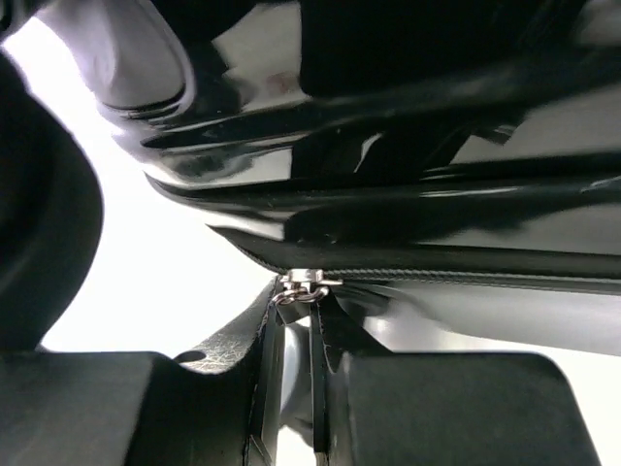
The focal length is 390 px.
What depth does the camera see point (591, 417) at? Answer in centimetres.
Roughly 14.6 centimetres from the viewpoint.
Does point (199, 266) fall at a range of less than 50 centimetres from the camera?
yep
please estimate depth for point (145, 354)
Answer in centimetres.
About 3.5 centimetres from the camera.
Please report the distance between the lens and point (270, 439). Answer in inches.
Somewhere near 3.6 inches.
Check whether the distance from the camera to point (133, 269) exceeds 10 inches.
yep
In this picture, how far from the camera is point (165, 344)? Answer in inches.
12.6 inches.
